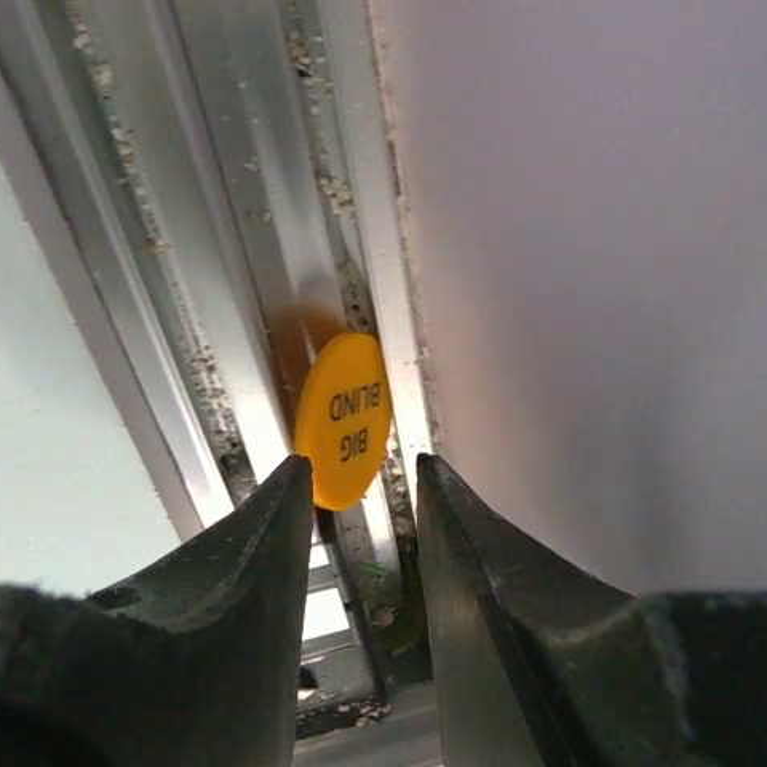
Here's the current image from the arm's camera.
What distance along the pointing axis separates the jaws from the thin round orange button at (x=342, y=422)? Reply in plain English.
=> Only counting the approach direction, the thin round orange button at (x=342, y=422) is forward of the fingertip plane by 1.0 inches.
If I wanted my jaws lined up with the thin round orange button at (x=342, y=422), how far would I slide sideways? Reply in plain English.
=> I need to move sideways to line up with the thin round orange button at (x=342, y=422), and the move is 0.2 inches left.
